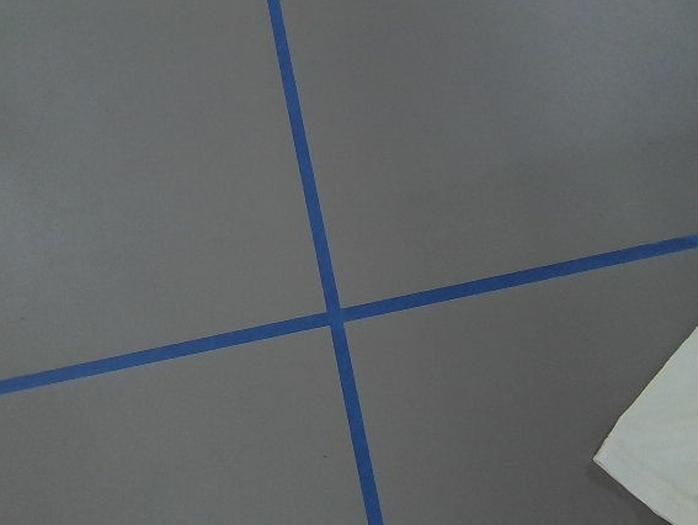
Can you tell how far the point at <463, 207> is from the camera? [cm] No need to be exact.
approx. 43 cm
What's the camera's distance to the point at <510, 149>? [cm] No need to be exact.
approx. 44 cm
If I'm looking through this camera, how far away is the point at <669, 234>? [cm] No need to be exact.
approx. 41 cm
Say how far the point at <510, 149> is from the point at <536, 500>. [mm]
approx. 251 mm
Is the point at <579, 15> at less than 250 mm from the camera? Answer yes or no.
no
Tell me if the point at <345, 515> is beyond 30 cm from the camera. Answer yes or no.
yes
